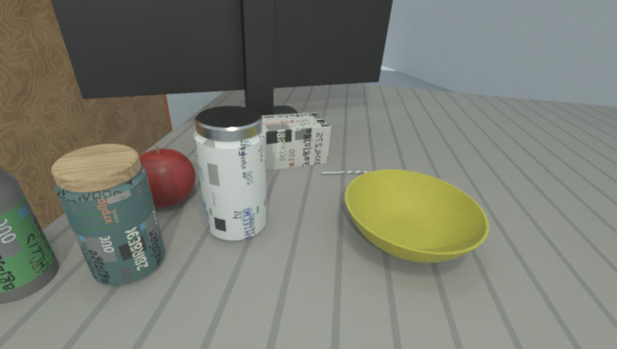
How much more depth does the monitor located at [222, 46] have than the jar located at [232, 170]? Use centimetres. Reply in plain English.

Around 26.3 centimeters, I think.

How much more depth does the bowl located at [415, 215] have than the spot at [92, 201]? Use centimetres. Reply in plain English.

Around 17.6 centimeters, I think.

How much more depth does the spot at [306, 69] have than the spot at [591, 256]? Use centimetres. Reply in plain English.

Around 28.4 centimeters, I think.

How much more depth does the spot at [370, 35] have than the spot at [368, 177]? Use centimetres. Reply in plain English.

Around 26.0 centimeters, I think.

How much more depth does the spot at [321, 92] have than the spot at [147, 77]? Use centimetres. Reply in plain English.

Around 38.2 centimeters, I think.

